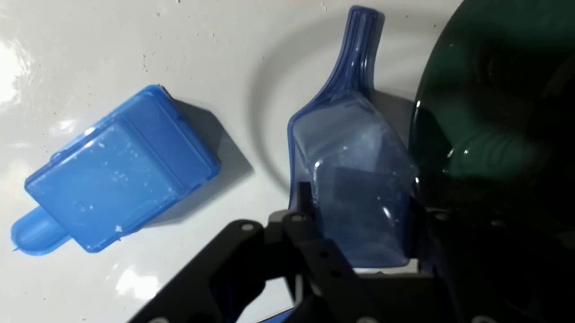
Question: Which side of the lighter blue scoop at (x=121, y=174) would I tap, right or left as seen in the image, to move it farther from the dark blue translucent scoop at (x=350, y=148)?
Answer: Right.

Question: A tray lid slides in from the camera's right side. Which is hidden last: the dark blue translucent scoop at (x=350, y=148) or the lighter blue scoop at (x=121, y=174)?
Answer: The lighter blue scoop.

